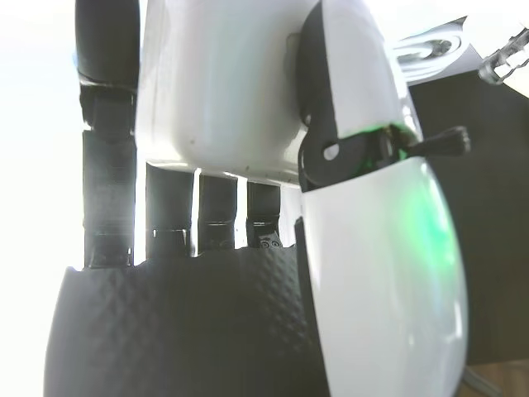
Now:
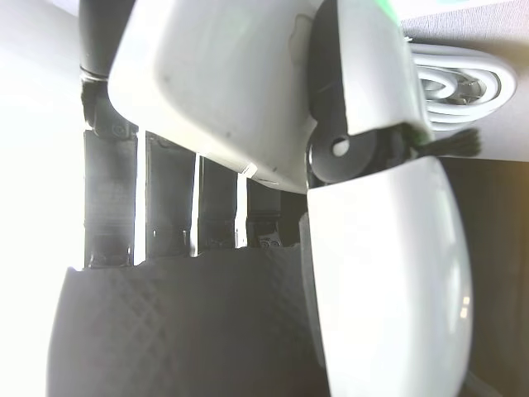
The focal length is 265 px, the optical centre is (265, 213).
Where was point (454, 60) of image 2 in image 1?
[428, 34]
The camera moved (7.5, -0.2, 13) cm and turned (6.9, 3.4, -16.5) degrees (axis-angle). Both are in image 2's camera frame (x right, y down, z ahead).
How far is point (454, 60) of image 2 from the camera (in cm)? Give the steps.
Match in image 1: (428, 34)
Lens distortion: too large to triangulate
Estimated depth ≈ 15.8 cm
